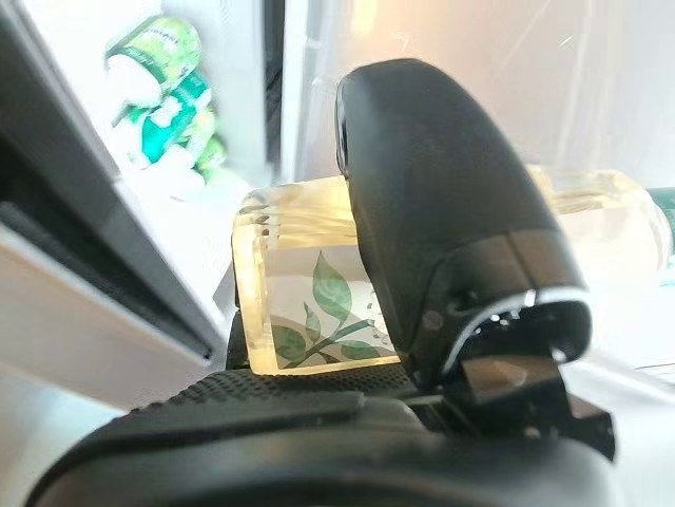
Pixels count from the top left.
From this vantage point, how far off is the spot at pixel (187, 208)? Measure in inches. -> 26.7 in.
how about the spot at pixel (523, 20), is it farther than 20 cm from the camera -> Yes.
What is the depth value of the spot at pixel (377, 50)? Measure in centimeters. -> 42.5 cm.
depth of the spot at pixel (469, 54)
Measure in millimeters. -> 387 mm.
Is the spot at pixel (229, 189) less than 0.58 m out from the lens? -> No.
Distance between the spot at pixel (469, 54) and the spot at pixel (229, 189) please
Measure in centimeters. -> 53.1 cm.
